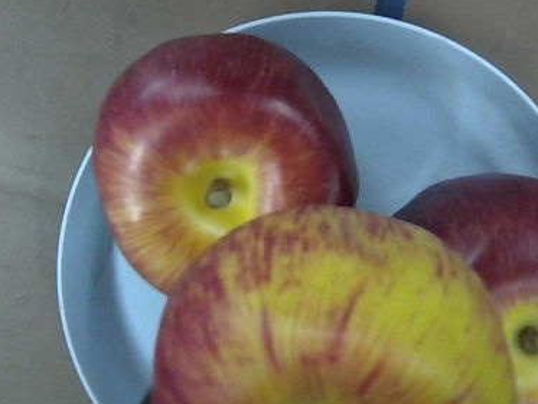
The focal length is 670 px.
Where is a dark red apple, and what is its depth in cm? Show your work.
Position in the image: (221, 132)
Opposite edges: (102, 196), (328, 91)
Span in pixels = √((328 − 102)² + (196 − 91)²) = 249 px
Physical span ≈ 6.8 cm
Distance = focal length × physical span ÷ span in pixels = 670 × 6.8 ÷ 249 = 18.3 cm
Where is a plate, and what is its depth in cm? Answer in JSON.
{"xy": [431, 113], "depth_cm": 23.1}
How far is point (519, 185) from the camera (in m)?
0.19
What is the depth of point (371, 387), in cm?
10.6
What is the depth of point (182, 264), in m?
0.17
